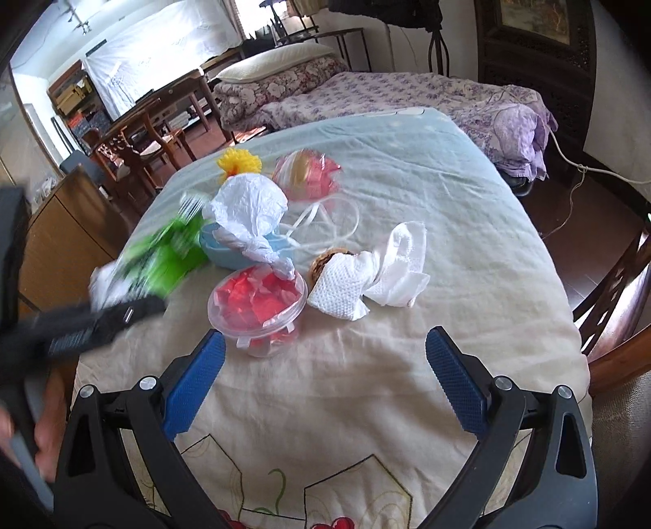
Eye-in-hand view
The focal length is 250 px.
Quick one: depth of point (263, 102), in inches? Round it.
It's roughly 44 in from the lens.
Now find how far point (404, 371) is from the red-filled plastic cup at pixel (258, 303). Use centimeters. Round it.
The distance is about 9 cm.
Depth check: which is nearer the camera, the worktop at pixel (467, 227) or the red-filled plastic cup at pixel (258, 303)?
It's the red-filled plastic cup.
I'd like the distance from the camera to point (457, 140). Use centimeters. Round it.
Its depth is about 23 cm.
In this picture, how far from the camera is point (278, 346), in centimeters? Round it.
Its depth is about 14 cm.
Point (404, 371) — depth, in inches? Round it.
Roughly 5 in.
